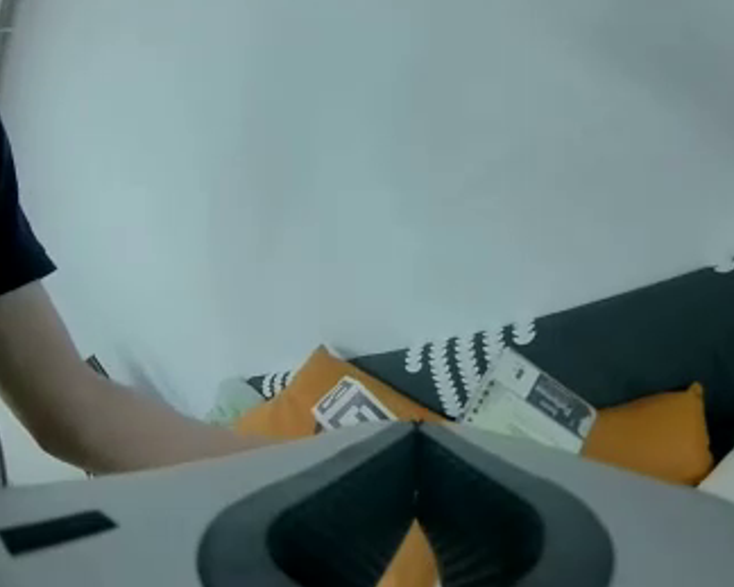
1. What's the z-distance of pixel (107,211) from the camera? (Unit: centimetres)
124.2
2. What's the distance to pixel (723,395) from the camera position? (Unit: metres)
0.419
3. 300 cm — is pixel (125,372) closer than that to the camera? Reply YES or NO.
YES
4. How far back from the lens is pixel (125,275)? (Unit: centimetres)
141.0
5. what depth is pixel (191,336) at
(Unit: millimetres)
1353
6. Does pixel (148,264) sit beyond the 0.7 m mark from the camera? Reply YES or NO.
YES
